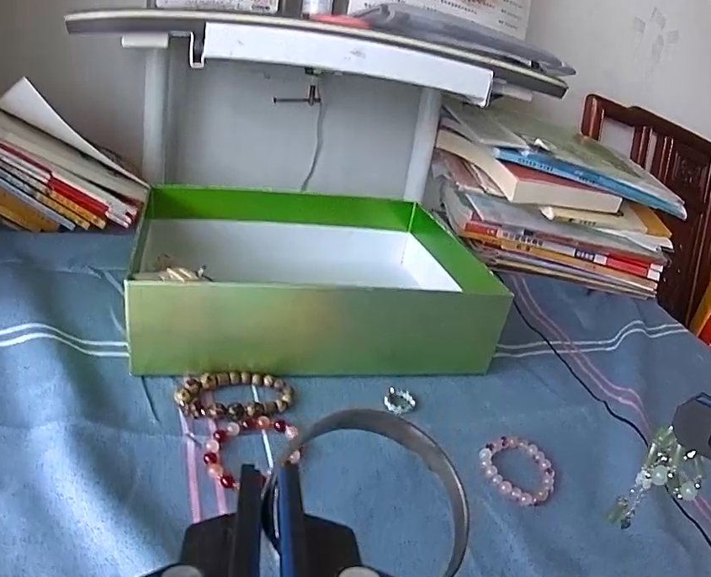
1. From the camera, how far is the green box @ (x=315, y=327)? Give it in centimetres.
About 34.4 cm from the camera.
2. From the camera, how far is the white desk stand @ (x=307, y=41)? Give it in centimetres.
About 37.4 cm.
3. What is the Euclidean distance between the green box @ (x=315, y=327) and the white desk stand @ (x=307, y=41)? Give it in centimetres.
Looks like 22.3 cm.
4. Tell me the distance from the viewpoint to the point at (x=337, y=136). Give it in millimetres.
713 mm.
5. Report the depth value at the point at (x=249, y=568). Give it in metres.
Depth: 0.073 m.
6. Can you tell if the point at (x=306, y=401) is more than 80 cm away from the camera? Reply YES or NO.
NO
